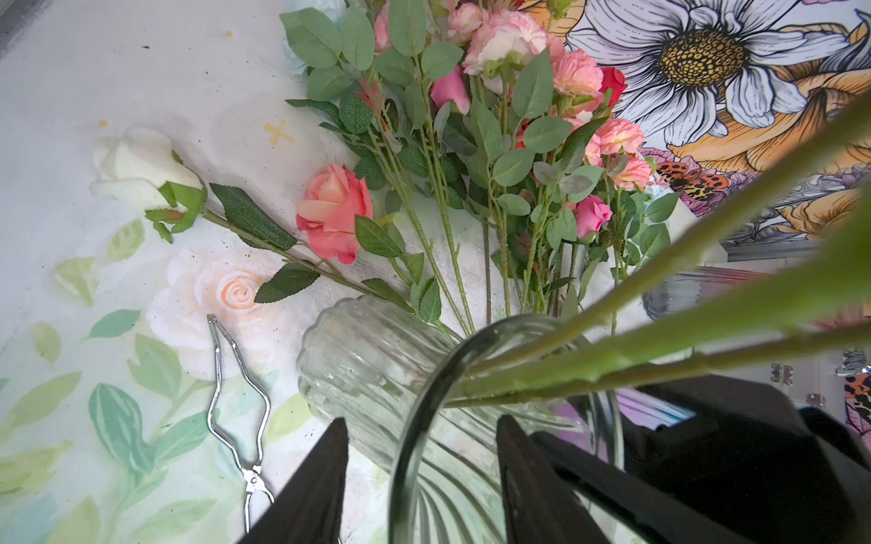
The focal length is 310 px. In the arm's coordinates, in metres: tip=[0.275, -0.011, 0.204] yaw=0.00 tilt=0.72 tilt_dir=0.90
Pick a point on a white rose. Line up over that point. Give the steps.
White rose: at (141, 167)
Spot straight below the gripper: (319, 341)
Error right in the picture ≈ -0.111 m
Error up in the picture ≈ 0.112 m
Picture right, in the arm's axes = (cos(yaw), sin(yaw)) = (cos(0.00), sin(0.00)) = (1.000, 0.000)
Picture up, in the arm's axes = (-sin(yaw), cos(yaw)) = (0.000, 1.000)
Move = error right × picture right + error up × picture up = -0.111 × (1.000, 0.000) + 0.112 × (0.000, 1.000) = (-0.111, 0.112) m
New position = tip + move = (0.275, -0.011) + (-0.111, 0.112) = (0.164, 0.101) m
Distance to move = √((-0.111)² + 0.112²) = 0.158 m
Lined up already (within 0.02 m)? 0.158 ≥ 0.02, so no
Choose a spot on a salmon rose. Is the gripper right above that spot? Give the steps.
Salmon rose: at (335, 212)
Spot straight below the gripper: (319, 341)
Error right in the picture ≈ 0.001 m
Error up in the picture ≈ 0.097 m
Picture right, in the arm's axes = (cos(yaw), sin(yaw)) = (cos(0.00), sin(0.00)) = (1.000, 0.000)
Picture up, in the arm's axes = (-sin(yaw), cos(yaw)) = (0.000, 1.000)
Move = error right × picture right + error up × picture up = 0.001 × (1.000, 0.000) + 0.097 × (0.000, 1.000) = (0.001, 0.097) m
New position = tip + move = (0.275, -0.011) + (0.001, 0.097) = (0.276, 0.086) m
Distance to move = √(0.001² + 0.097²) = 0.097 m
Lined up (within 0.02 m)? 0.097 ≥ 0.02, so no
